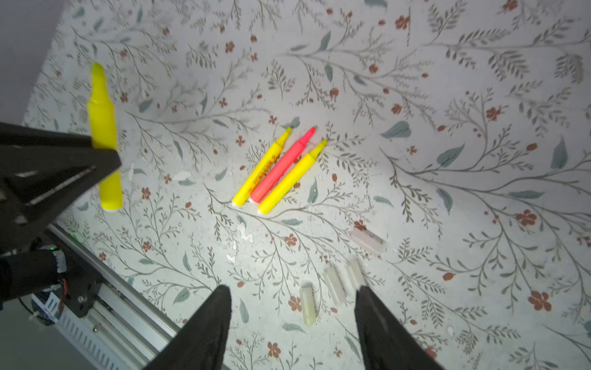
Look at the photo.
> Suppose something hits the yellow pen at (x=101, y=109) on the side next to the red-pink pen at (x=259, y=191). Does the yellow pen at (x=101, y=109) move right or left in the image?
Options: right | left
left
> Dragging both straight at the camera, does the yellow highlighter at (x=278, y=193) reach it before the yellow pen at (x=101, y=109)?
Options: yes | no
no
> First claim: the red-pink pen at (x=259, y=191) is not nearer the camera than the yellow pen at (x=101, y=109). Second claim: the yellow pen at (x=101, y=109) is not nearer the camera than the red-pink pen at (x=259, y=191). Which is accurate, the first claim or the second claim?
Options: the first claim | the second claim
the first claim
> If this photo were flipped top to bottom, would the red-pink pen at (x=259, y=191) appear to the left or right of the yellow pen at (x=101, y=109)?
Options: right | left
right
